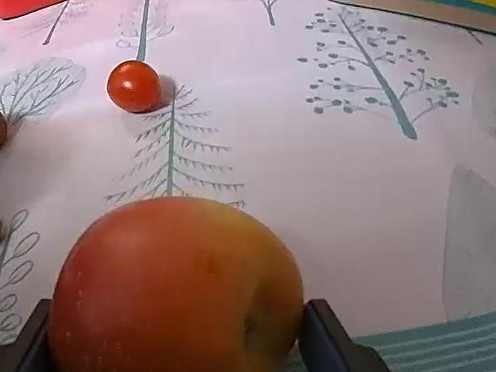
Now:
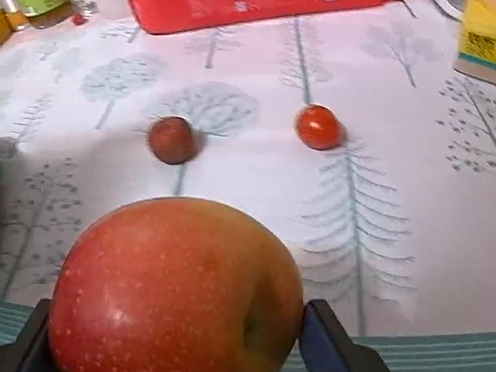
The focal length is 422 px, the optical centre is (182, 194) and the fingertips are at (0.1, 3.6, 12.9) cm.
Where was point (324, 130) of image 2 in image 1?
[139, 89]
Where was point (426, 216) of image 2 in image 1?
[274, 176]
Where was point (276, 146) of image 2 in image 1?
[92, 117]
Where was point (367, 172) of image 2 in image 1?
[195, 131]
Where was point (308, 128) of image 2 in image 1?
[121, 89]
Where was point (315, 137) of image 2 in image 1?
[130, 98]
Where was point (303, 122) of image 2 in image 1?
[114, 83]
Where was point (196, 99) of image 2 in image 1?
[24, 79]
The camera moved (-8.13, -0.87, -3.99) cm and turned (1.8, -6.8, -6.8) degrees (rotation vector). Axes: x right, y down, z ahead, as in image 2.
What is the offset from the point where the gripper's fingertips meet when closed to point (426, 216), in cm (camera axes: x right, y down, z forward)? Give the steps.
Same point in image 1: (274, 176)
Lens distortion: too large to triangulate
Depth by eye ~ 21.2 cm
Right of the camera ~ 14.0 cm
Down from the camera ~ 1.3 cm
From the fingertips = (right, down, depth) - fingertips = (14.0, 1.3, 21.2) - (0.1, 3.6, 12.9) = (13.9, -2.3, 8.3) cm
Between the fingers? no
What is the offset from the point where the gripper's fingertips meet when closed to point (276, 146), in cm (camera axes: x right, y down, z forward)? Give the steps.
Same point in image 1: (92, 117)
Lens distortion: small
Corrected for the turn = (92, 117) rotated by (-1.8, 6.8, 6.8) degrees = (152, 125)
Shift in x = 152 - 276 = -124 px
Pixels from centre = 152 - 182 = -30 px
Depth = (focal length * move right - pixels from centre * move ahead) / shift = (422 * (-8.13) - (-30) * (-3.99)) / (-124) = (-3430.86 - 119.7) / (-124) = -3550.56 / (-124) = 28.6 cm
Right of the camera = (x - centre x) * depth / focal length = (276 - 182) * 28.6 / 422 = 6.4 cm
Down from the camera = (y - centre y) * depth / focal length = (146 - 194) * 28.6 / 422 = -3.3 cm
From the fingertips = (right, down, depth) - fingertips = (6.4, -3.3, 28.6) - (0.1, 3.6, 12.9) = (6.3, -6.9, 15.7) cm
Between the fingers? no
